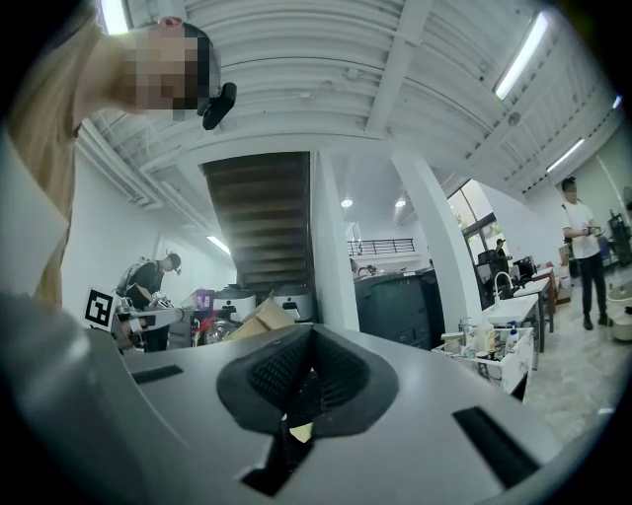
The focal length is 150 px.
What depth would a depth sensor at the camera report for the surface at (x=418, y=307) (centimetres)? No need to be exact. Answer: 102
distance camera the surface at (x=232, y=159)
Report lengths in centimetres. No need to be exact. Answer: 156
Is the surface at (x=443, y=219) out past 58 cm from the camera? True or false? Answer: true
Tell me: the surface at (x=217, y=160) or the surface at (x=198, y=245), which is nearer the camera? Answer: surface at (x=217, y=160)
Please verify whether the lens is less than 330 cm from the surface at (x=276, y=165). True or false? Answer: true
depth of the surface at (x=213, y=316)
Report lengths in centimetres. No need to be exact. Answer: 91
